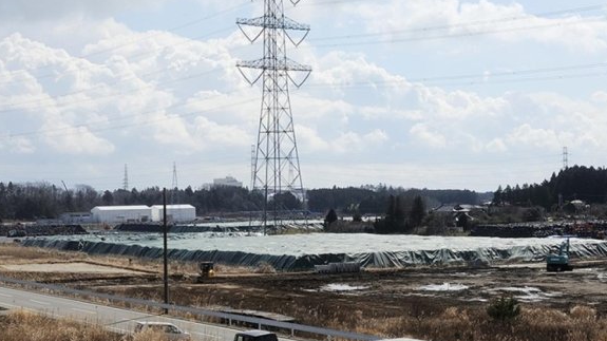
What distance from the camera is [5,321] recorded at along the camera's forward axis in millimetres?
43048

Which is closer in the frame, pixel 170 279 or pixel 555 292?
pixel 555 292

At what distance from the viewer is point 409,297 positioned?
55.4m

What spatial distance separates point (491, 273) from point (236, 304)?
1216 inches

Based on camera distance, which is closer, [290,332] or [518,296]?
[290,332]

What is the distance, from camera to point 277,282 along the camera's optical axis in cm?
6791

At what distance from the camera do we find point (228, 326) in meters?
41.3

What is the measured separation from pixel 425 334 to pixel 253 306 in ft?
52.6

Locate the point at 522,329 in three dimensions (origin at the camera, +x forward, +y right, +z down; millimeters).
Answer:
(36435, 9323, 6814)

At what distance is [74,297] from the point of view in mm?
56978

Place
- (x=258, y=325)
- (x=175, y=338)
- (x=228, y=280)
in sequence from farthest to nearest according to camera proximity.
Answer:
(x=228, y=280), (x=258, y=325), (x=175, y=338)

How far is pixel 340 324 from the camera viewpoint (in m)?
41.1

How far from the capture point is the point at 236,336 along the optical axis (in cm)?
3171

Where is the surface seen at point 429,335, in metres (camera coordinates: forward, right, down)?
(36.20, 5.35, 7.03)

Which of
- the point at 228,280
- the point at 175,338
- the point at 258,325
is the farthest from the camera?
the point at 228,280

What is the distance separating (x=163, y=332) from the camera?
3491 centimetres

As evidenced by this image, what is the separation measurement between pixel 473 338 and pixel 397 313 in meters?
11.0

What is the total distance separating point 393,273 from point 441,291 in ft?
56.5

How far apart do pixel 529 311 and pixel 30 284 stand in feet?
122

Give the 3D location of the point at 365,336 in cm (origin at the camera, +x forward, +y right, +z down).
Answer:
(3276, 241, 642)

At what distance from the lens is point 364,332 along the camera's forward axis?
37239 mm

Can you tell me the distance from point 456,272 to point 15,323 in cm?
4488
